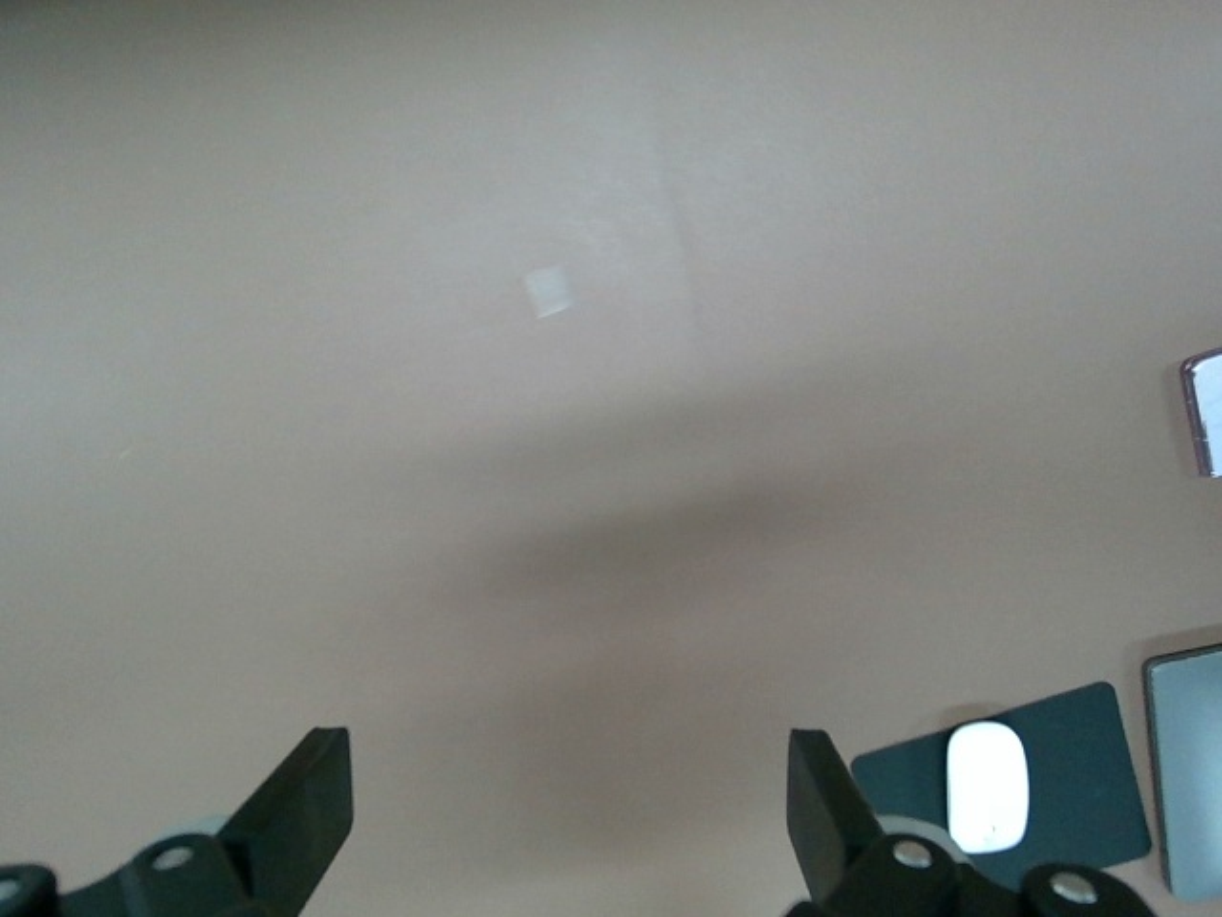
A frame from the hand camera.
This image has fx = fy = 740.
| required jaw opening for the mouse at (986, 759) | 6.0 cm |
